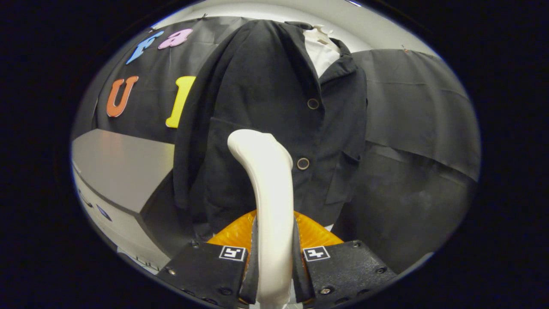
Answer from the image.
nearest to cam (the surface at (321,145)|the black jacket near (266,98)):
black jacket near (266,98)
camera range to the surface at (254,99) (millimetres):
189
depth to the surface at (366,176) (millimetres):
524
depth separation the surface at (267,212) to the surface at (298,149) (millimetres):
112
